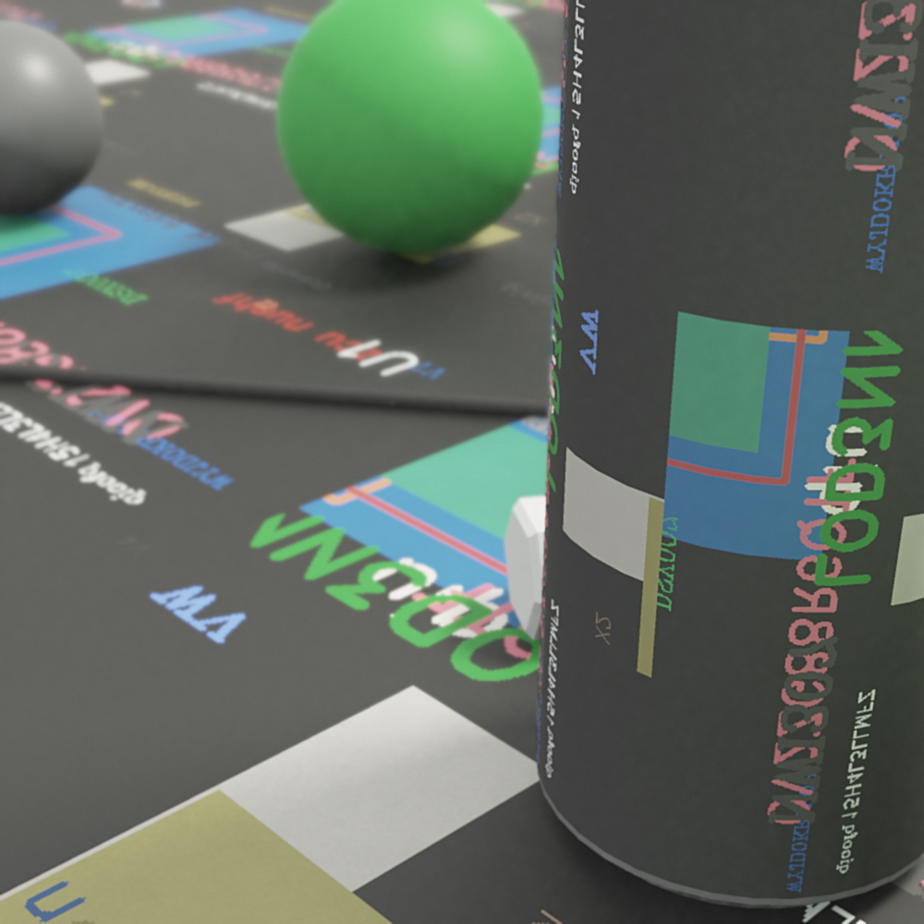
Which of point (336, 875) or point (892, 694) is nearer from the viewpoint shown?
point (892, 694)

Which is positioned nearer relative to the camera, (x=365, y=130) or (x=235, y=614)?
(x=235, y=614)

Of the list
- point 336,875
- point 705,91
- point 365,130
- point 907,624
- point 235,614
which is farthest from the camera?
point 365,130

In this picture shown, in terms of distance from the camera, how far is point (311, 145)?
37.8cm

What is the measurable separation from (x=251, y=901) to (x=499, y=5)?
23.70 inches

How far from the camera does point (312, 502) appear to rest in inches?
11.19

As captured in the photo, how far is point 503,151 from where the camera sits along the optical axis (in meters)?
0.378

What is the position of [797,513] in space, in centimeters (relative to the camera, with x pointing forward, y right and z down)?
(16.3, 3.4, 0.5)

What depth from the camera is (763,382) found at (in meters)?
0.158

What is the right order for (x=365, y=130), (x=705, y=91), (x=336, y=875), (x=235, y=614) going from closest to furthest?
(x=705, y=91)
(x=336, y=875)
(x=235, y=614)
(x=365, y=130)

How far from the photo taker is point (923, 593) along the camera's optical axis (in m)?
0.171

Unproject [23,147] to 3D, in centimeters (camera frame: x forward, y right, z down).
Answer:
(40.7, -11.2, -8.0)

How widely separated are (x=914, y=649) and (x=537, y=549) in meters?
0.073

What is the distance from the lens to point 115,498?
285 mm

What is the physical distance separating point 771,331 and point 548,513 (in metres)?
0.044

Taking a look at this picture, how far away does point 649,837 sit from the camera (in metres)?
0.186

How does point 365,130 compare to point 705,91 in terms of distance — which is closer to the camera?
point 705,91

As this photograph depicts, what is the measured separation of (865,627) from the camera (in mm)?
170

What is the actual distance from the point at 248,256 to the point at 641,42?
0.265 metres

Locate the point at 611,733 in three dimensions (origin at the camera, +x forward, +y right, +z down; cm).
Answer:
(18.4, 1.7, 3.1)

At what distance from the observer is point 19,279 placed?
15.29 inches

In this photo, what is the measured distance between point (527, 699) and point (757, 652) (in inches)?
2.53

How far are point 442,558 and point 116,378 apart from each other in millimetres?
97
